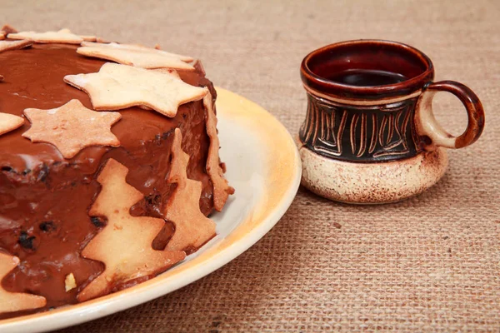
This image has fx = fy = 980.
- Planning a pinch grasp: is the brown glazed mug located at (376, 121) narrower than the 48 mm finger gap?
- Nope
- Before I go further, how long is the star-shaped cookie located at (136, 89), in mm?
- The true length of the star-shaped cookie located at (136, 89), not its pixel size, is 80 mm.
